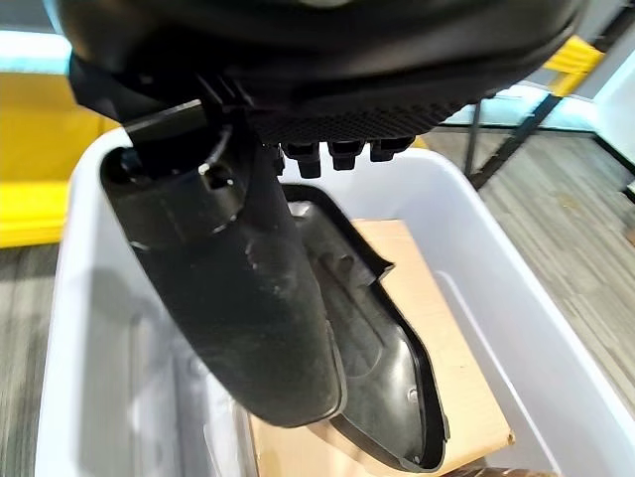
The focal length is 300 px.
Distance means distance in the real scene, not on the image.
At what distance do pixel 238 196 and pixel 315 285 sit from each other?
31 mm

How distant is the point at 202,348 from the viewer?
0.219ft

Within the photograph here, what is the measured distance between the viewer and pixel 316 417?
3.36 inches

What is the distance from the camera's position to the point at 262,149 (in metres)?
0.064

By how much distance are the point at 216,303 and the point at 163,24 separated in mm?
47

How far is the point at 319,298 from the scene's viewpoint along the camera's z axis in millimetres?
76

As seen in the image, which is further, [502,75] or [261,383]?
[261,383]

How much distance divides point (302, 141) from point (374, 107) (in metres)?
0.022

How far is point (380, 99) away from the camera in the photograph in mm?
60

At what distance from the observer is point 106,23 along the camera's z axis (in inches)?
1.67

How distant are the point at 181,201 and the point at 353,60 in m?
0.038

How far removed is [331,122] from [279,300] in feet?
0.136

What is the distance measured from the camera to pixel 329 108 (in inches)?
2.39

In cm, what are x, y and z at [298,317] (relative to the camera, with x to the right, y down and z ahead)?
(-0.4, 1.6, 6.8)

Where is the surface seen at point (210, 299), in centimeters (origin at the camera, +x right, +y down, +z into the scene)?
(-2.1, 1.1, 6.0)

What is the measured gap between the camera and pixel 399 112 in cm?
6.5

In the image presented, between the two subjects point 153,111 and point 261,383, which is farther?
point 261,383

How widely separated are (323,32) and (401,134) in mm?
37

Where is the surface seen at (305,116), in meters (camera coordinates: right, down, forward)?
(-0.002, -0.027, 0.063)

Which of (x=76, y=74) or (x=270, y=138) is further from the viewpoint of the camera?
(x=270, y=138)

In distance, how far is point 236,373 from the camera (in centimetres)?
7.1
